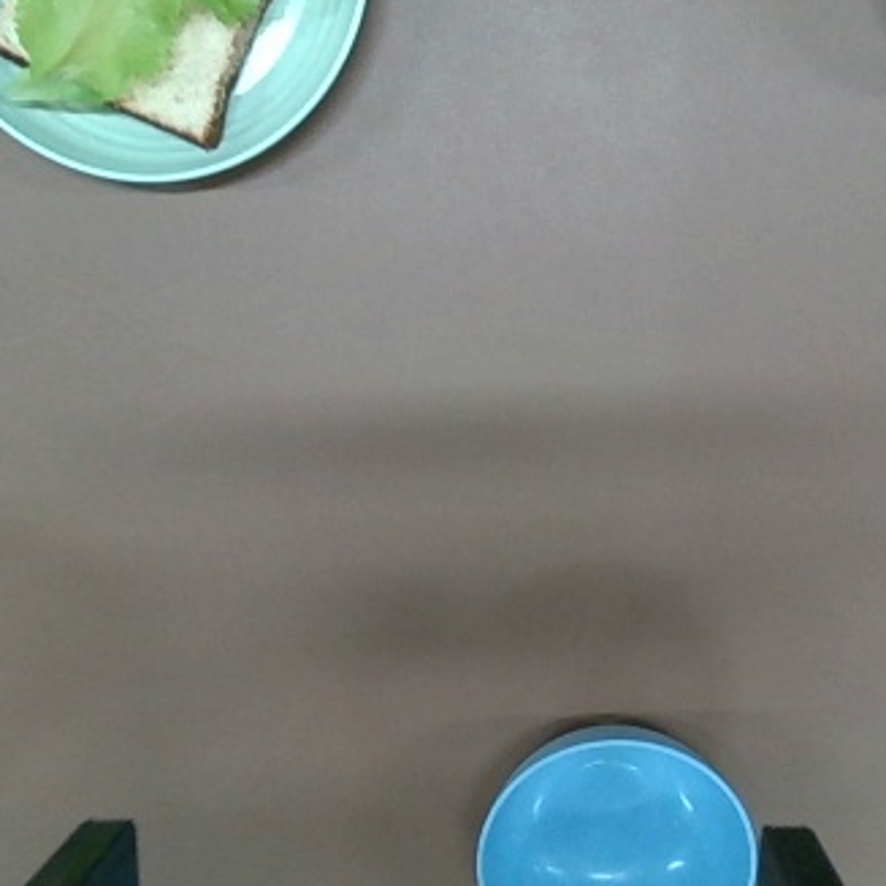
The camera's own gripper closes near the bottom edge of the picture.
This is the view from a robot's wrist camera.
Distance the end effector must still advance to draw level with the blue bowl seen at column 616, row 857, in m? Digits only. 0.370
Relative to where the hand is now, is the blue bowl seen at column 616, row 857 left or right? right
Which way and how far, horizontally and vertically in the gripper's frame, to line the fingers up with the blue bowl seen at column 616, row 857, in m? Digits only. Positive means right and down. 0.060, 0.184
